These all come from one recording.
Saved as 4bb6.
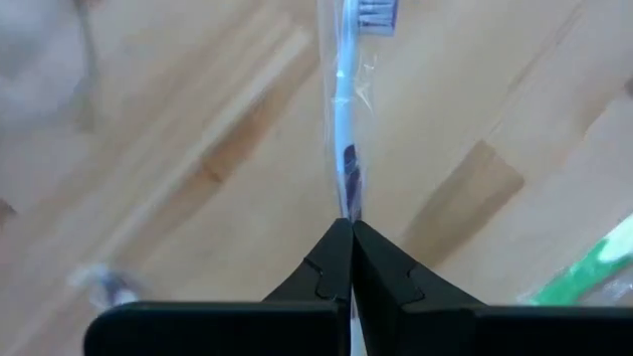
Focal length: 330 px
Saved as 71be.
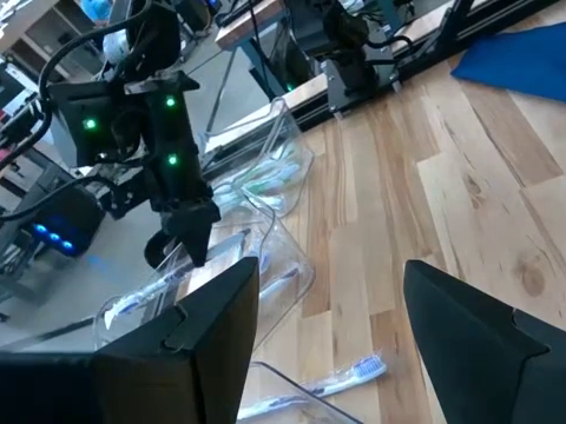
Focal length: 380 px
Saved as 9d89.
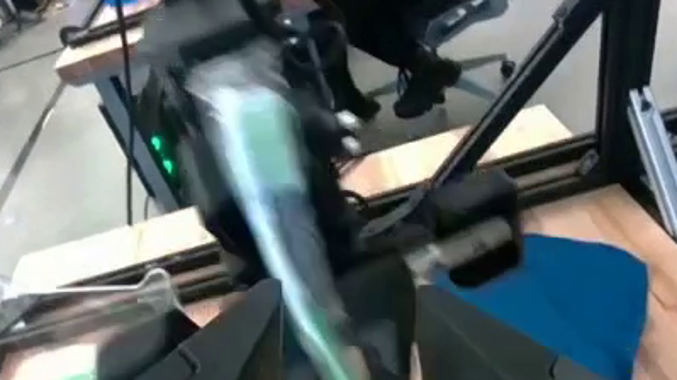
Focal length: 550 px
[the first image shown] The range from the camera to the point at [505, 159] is 17 centimeters.
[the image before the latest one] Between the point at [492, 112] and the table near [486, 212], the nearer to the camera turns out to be the table near [486, 212].
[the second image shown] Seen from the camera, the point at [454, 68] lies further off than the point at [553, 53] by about 10 centimeters.
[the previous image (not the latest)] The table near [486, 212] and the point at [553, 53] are 25 centimeters apart.
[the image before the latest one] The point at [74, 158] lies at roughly 35 centimeters from the camera.
